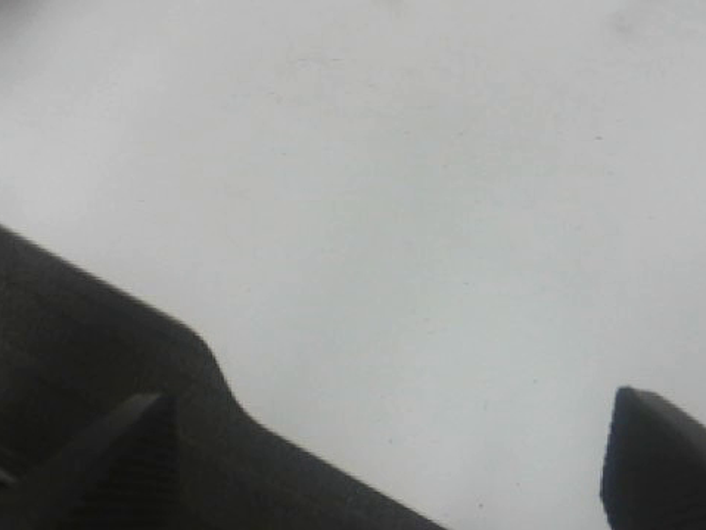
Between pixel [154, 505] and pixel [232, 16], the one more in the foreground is pixel [154, 505].
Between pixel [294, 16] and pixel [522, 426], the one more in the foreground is pixel [522, 426].
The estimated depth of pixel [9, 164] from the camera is 399 millimetres.
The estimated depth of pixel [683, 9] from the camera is 425 millimetres.
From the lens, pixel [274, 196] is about 394 millimetres away.
